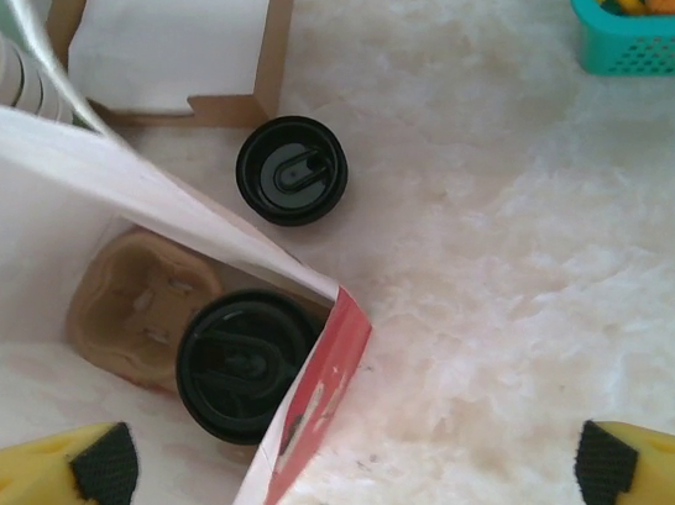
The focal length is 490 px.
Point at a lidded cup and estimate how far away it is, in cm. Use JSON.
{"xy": [237, 363], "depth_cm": 27.1}
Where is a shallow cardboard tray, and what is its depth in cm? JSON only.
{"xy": [169, 36], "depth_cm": 44.6}
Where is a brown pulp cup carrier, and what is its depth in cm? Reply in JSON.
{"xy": [132, 301], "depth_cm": 39.8}
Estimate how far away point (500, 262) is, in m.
0.390
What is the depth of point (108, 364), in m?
0.359
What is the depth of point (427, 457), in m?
0.367
